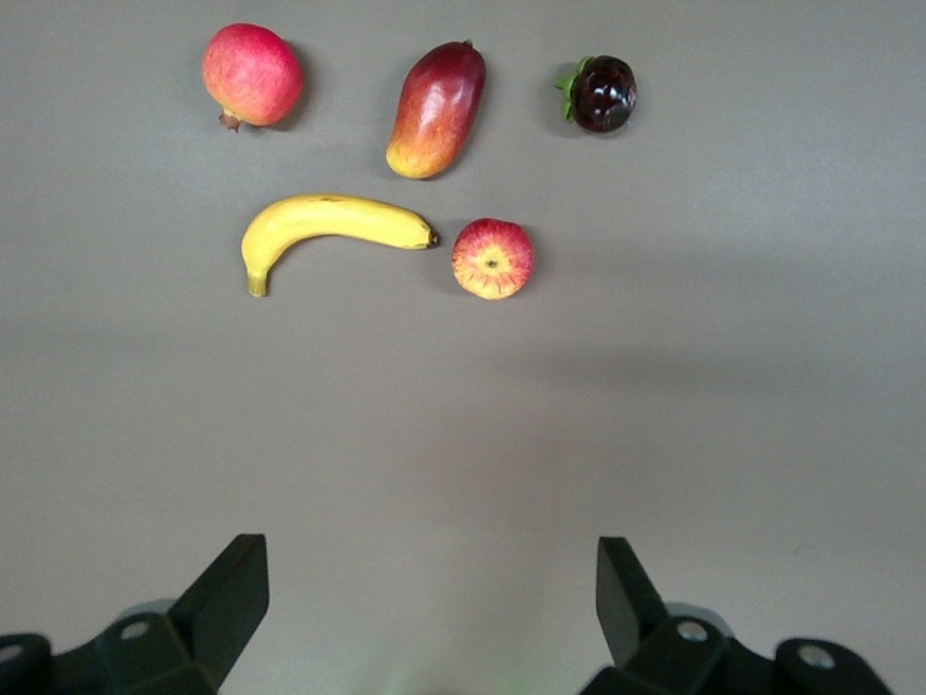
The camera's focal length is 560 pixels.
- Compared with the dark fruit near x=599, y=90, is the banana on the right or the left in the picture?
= left
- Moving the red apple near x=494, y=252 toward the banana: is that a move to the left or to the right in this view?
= left
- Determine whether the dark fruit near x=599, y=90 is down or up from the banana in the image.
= up
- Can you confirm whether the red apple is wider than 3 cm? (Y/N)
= Y
